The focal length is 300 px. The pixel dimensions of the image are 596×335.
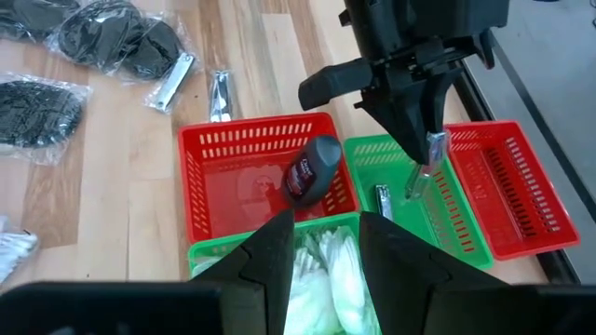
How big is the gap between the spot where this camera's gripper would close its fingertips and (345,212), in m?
0.191

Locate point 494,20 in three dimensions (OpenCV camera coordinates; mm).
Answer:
(126, -95, 192)

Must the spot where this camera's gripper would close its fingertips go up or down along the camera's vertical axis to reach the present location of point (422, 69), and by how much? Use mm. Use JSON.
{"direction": "up", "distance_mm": 94}

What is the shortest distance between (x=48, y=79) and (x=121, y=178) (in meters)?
0.149

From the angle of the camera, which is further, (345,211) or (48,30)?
(48,30)

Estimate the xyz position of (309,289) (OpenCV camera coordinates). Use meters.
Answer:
(0.009, 0.102, 0.254)

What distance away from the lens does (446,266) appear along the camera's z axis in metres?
0.064

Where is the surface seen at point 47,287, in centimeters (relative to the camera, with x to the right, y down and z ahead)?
(-2.9, 1.4, 3.5)

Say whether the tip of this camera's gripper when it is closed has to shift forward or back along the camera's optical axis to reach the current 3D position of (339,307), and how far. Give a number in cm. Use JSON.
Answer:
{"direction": "forward", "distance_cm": 12.3}

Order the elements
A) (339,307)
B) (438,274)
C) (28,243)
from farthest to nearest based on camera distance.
1. (28,243)
2. (339,307)
3. (438,274)

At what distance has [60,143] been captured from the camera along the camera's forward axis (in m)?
0.305

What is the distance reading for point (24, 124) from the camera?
30.3cm

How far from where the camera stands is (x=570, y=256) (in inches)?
13.49

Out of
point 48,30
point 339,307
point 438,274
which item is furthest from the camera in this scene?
point 48,30

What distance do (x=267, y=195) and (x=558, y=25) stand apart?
286.8 cm

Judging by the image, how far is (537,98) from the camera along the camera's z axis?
1801mm

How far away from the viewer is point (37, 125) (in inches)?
11.98

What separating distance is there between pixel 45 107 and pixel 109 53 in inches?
3.52

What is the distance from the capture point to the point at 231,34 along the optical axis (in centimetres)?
40.9

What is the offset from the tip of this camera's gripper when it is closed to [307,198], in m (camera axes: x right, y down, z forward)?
(-0.002, 0.009, 0.167)

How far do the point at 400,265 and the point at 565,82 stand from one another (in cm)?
257.4

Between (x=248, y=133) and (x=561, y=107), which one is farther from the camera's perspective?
(x=561, y=107)

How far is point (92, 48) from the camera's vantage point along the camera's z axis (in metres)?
0.343

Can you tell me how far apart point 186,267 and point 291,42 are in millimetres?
322

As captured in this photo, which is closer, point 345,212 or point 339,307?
point 339,307

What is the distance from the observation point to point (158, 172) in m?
0.315

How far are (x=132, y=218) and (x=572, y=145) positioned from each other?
7.285ft
